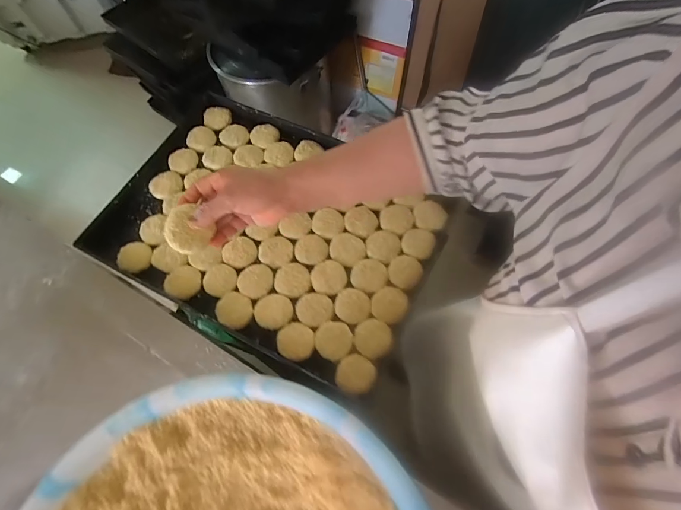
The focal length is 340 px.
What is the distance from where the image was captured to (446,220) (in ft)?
1.931

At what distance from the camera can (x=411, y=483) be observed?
311 mm

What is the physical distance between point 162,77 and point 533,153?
1.588 m

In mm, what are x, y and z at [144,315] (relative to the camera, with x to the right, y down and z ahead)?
(-301, 94, 523)

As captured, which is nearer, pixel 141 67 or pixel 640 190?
pixel 640 190

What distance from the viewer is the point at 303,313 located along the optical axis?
0.542 m

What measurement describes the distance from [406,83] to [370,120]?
0.233 meters

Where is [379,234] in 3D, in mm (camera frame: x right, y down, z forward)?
(67, -36, 591)

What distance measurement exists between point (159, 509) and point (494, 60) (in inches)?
67.12

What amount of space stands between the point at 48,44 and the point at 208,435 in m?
2.641

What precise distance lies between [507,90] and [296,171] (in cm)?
22.6

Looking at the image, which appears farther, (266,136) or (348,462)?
(266,136)

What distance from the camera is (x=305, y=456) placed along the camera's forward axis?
0.341m

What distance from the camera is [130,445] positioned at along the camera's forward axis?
0.352 meters

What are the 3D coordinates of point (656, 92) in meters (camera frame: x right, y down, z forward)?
(0.166, -0.085, 0.177)

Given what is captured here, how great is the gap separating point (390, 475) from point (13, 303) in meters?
0.607

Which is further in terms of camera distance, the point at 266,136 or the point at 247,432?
the point at 266,136

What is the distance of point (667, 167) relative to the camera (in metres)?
0.179

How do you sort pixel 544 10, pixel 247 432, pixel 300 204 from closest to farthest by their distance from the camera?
pixel 247 432 → pixel 300 204 → pixel 544 10

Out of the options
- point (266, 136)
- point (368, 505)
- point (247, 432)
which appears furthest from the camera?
point (266, 136)

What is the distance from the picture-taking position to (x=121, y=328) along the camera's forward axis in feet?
1.706

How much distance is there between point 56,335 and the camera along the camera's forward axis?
1.682 ft

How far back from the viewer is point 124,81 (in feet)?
7.436
